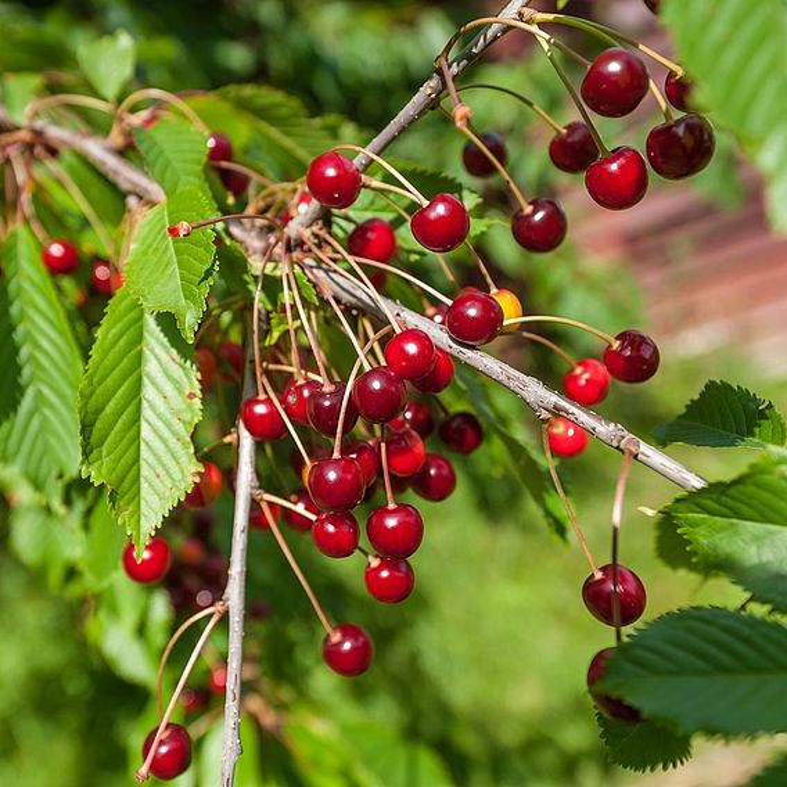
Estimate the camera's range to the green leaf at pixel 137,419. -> Approximately 49.7 cm
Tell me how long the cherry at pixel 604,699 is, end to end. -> Approximately 1.9 cm
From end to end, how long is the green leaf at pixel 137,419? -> Approximately 8.4 cm
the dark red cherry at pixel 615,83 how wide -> Approximately 1.9 cm
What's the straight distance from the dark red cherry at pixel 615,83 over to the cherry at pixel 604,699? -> Approximately 16.9 cm
